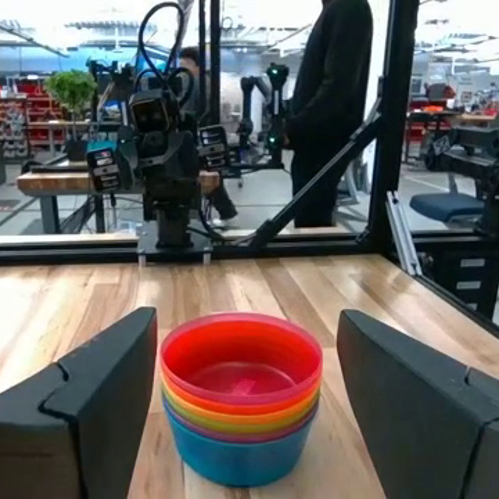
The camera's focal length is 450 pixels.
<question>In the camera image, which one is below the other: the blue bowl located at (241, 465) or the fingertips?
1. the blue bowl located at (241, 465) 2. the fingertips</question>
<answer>1</answer>
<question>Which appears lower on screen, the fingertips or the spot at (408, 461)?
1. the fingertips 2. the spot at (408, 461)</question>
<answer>2</answer>
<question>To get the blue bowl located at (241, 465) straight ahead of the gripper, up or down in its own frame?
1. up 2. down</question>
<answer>2</answer>
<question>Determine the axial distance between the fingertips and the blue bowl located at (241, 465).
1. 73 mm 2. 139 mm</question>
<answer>2</answer>
